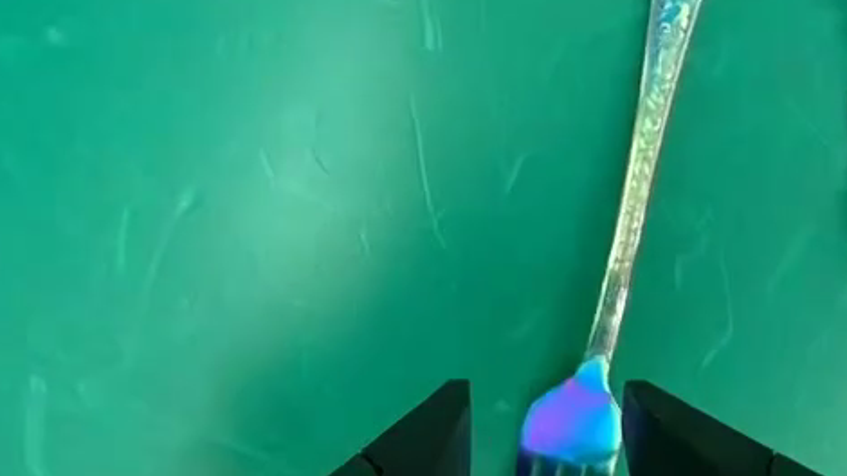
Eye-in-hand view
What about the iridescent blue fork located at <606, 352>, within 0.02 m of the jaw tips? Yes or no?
no
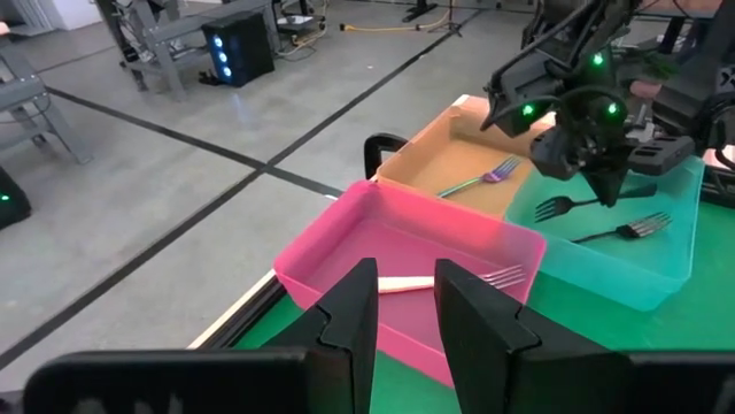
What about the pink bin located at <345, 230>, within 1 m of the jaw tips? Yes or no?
yes
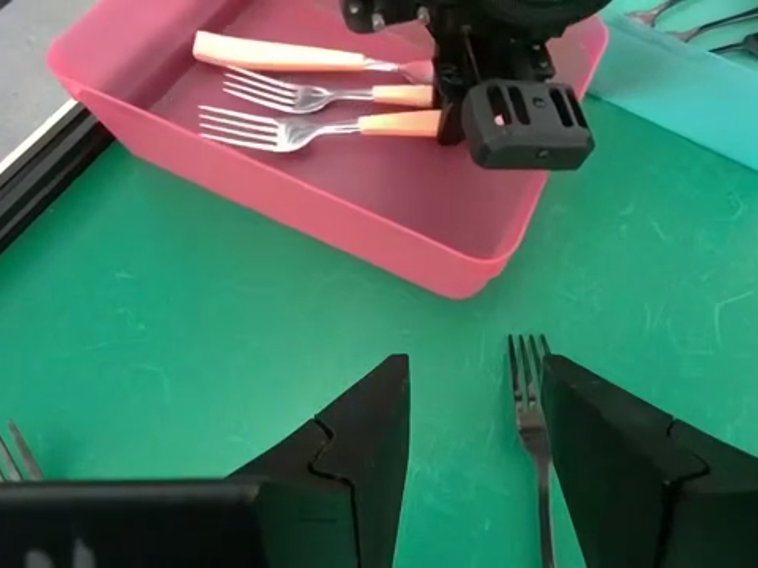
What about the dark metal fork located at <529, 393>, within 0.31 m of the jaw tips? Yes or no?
yes
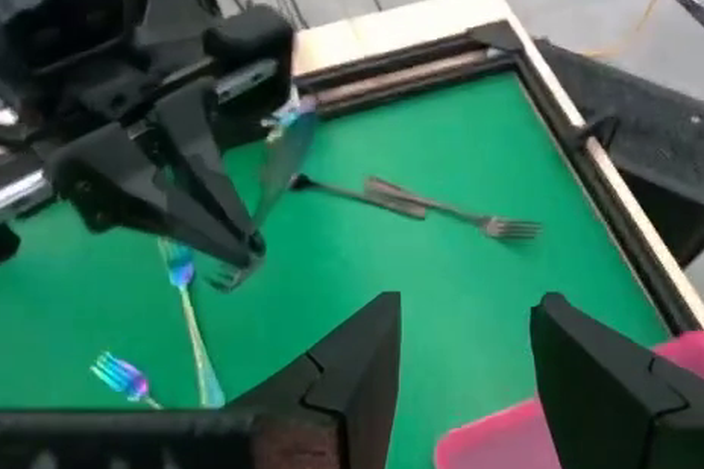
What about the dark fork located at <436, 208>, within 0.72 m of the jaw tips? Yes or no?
yes
